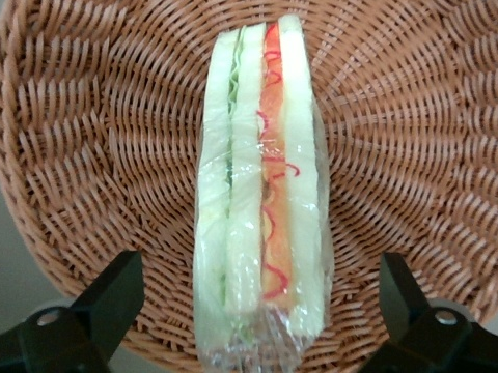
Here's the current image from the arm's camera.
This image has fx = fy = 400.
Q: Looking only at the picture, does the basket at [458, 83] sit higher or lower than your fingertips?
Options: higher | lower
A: higher
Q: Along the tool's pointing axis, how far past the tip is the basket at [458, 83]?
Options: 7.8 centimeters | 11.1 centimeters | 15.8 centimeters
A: 7.8 centimeters
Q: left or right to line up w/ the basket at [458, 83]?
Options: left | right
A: right
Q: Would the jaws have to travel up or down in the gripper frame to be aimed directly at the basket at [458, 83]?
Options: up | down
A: up
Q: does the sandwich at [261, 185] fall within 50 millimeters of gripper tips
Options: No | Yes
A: Yes
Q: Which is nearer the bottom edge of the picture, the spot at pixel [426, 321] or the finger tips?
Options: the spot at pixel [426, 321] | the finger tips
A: the spot at pixel [426, 321]
